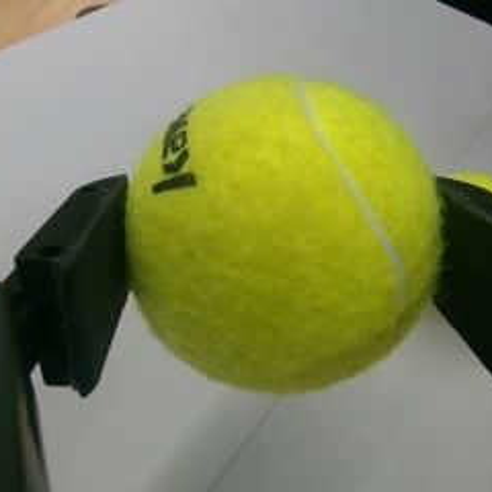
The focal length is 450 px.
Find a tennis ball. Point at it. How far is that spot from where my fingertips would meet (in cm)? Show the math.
Where the fingertips would meet: pixel (267, 226), depth ≈ 10.8 cm
Tennis ball: pixel (281, 224), depth ≈ 7.8 cm
Ahead = object depth - fingertip depth = 7.8 - 10.8 = -3.0 cm
Right of the fingertips ≈ 0.1 cm
Down from the fingertips ≈ 0.1 cm
Distance = √(ahead² + right² + down²) = √((-3.0)² + 0.1² + 0.1²) = 3.0 cm
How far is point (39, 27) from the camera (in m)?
0.380
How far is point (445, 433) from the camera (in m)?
0.198
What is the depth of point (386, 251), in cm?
8.0
